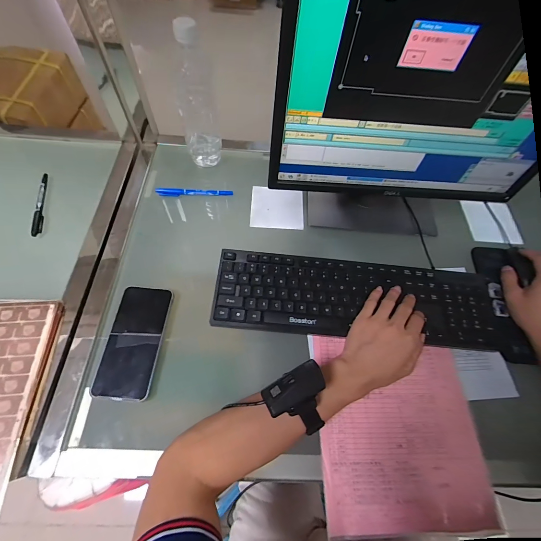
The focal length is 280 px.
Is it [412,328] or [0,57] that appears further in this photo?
[0,57]

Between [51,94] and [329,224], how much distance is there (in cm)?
122.6

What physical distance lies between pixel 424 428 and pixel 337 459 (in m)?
0.126

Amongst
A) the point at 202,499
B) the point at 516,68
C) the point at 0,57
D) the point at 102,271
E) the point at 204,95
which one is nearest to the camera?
the point at 202,499

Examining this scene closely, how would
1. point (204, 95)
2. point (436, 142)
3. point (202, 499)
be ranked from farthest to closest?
1. point (204, 95)
2. point (436, 142)
3. point (202, 499)

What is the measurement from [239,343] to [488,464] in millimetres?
379

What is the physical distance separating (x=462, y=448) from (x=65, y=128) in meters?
1.625

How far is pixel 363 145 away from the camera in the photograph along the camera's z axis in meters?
0.398

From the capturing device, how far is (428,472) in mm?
354

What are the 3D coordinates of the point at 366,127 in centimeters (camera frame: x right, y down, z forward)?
(12.5, -18.6, 36.9)

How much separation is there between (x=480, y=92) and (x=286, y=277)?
0.329 m

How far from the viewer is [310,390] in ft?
1.041

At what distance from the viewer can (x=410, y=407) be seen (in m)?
0.390

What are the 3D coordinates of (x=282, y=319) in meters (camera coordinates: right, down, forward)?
(0.018, 0.072, 0.413)

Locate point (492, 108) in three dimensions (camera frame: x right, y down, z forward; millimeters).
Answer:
(272, -198, 345)

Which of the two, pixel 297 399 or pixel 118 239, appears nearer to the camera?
pixel 297 399

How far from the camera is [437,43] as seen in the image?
11.44 inches

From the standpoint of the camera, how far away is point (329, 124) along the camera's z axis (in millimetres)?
367

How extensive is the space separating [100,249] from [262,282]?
0.906 ft

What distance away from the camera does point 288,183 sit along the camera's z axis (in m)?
0.444

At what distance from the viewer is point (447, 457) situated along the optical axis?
0.363 metres

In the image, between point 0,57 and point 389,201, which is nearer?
point 389,201

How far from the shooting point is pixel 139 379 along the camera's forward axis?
0.378 metres
